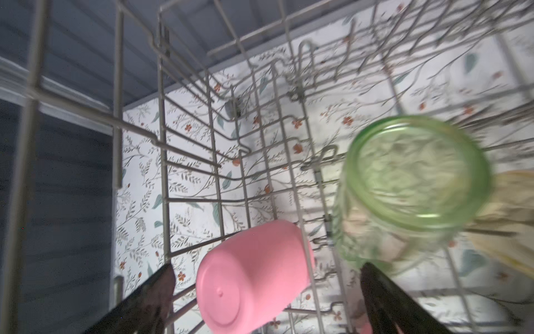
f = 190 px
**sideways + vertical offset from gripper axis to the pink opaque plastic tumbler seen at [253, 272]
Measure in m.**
0.009 metres left, 0.038 metres down

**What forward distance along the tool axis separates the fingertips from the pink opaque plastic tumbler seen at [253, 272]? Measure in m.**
around 0.029 metres

